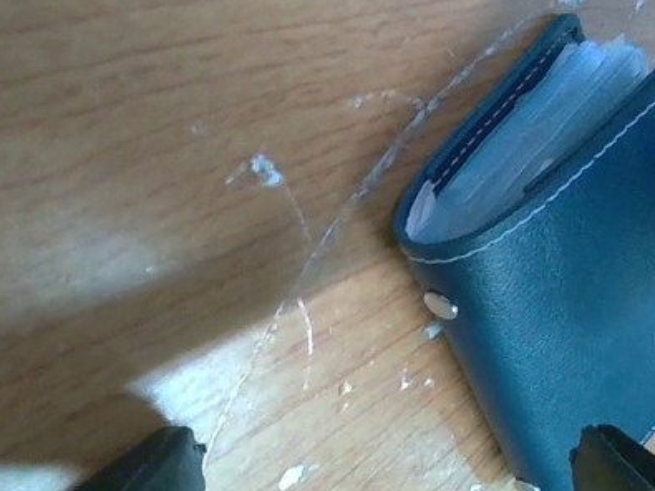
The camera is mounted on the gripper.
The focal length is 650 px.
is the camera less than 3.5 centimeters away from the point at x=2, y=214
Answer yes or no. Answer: no
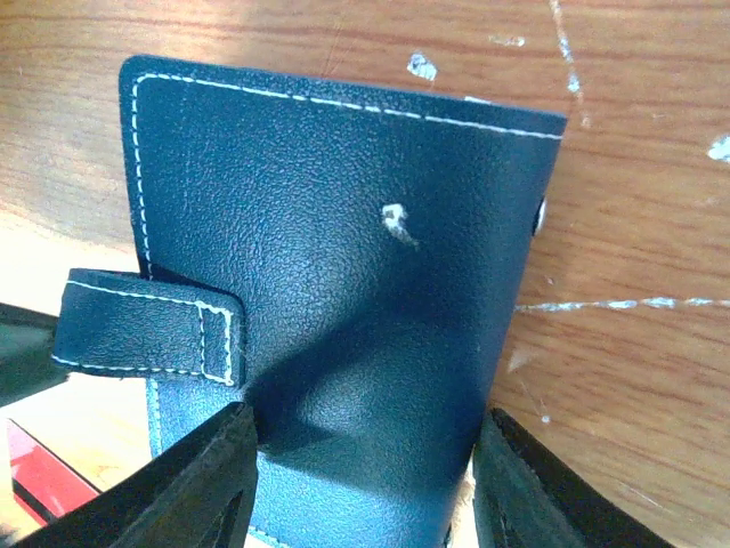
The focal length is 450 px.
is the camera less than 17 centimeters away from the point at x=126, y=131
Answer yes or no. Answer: yes
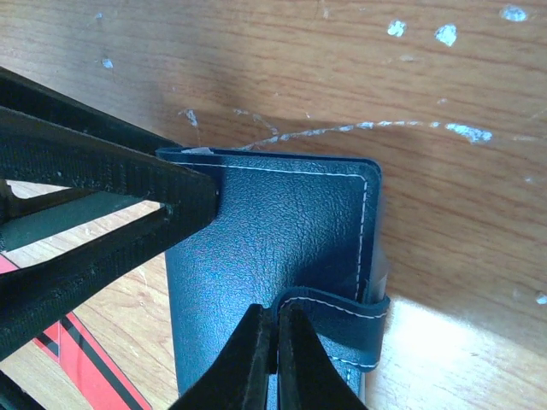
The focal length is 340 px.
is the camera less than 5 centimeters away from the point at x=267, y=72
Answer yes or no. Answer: no
